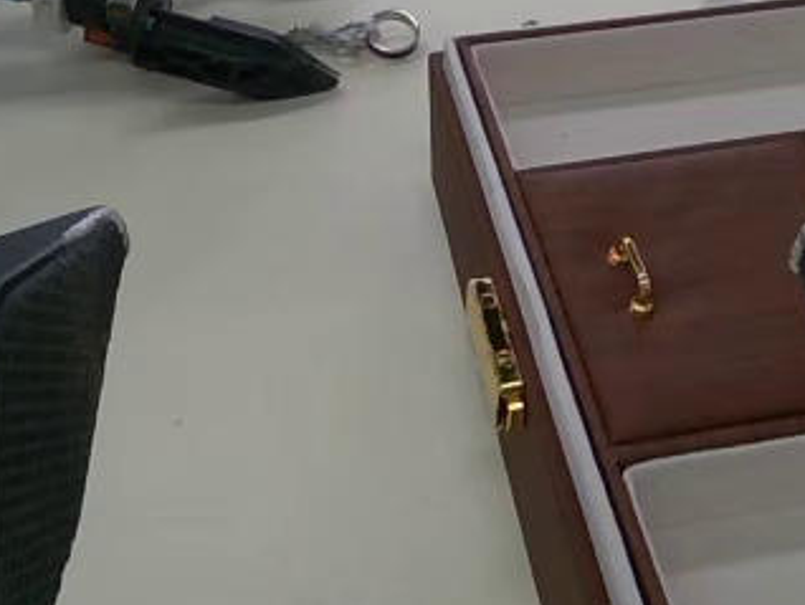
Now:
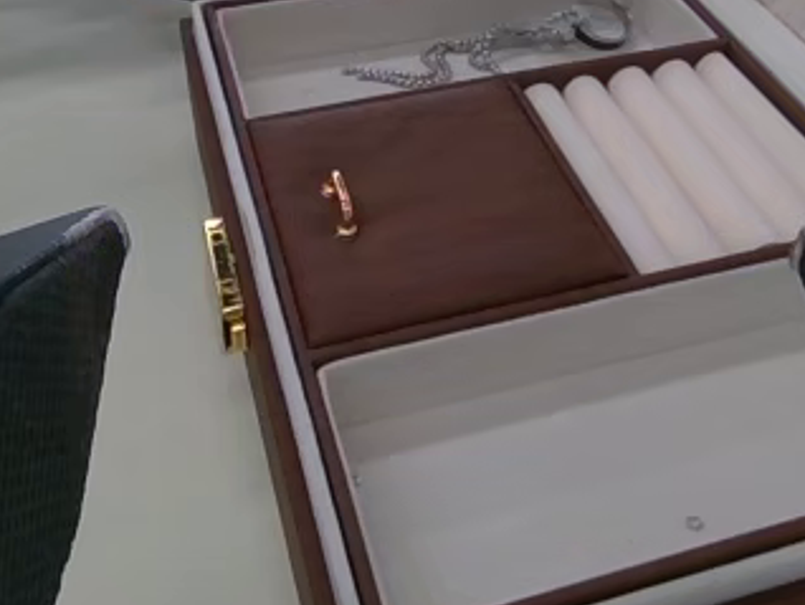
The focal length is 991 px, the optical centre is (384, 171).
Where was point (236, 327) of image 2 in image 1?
[513, 406]
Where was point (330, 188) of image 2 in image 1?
[619, 256]
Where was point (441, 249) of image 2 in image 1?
[754, 336]
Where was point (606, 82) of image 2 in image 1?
out of view
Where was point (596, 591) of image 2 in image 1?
out of view
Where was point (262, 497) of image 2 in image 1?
[522, 590]
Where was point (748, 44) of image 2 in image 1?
out of view
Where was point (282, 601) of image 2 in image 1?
out of view
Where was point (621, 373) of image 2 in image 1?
out of view
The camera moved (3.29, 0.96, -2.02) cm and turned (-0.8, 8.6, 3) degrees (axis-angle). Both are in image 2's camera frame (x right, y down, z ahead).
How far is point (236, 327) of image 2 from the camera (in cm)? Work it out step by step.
Match in image 1: (513, 406)
Lens distortion: small
Without the rotation = (513, 406) rotated by (0.8, -8.6, -3) degrees = (375, 386)
Disparity in x = 375 - 236 = 139 px
Pixels from centre = 375 - 384 = -9 px
Depth = (focal length * move right - pixels from centre * move ahead) / disparity = (991 * 3.29 - (-9) * (-2.02)) / 139 = (3260.39 - 18.18) / 139 = 3242.21 / 139 = 23.3 cm
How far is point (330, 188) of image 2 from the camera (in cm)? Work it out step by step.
Match in image 1: (619, 256)
Lens distortion: small
Without the rotation = (619, 256) rotated by (0.8, -8.6, -3) degrees = (470, 232)
Disparity in x = 470 - 330 = 140 px
Pixels from centre = 470 - 384 = 86 px
Depth = (focal length * move right - pixels from centre * move ahead) / disparity = (991 * 3.29 - 86 * (-2.02)) / 140 = (3260.39 - (-173.72)) / 140 = 3434.11 / 140 = 24.5 cm
